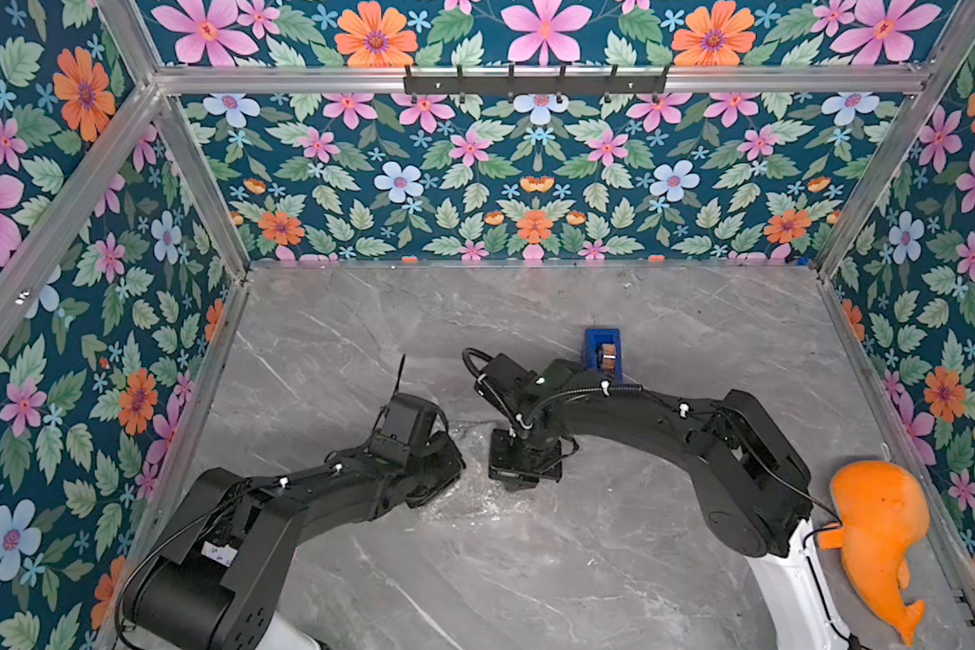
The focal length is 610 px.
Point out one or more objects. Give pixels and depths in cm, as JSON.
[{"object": "black hook rail", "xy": [511, 84], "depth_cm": 93.6}, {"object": "blue tape dispenser", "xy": [608, 347], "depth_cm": 100.8}]
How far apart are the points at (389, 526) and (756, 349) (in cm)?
69.8
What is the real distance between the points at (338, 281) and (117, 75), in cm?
48.2
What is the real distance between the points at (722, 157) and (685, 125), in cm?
9.9
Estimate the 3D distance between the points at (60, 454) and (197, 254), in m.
0.46
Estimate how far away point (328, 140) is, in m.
1.05
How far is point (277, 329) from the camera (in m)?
1.13
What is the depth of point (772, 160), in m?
1.09
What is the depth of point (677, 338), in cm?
111.9
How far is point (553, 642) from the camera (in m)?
0.80
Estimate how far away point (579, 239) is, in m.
1.23
